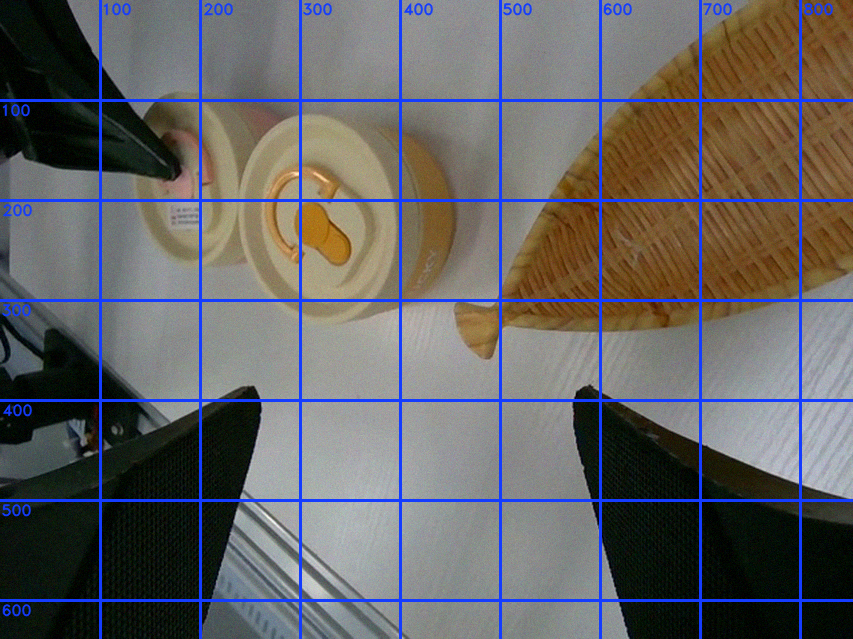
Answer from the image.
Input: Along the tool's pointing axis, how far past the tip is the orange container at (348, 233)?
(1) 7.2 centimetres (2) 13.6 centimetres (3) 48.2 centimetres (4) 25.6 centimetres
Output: (2) 13.6 centimetres
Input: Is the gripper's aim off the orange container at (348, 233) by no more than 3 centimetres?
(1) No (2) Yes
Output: (1) No
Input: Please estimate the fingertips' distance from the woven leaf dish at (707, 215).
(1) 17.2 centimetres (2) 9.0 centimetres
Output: (1) 17.2 centimetres
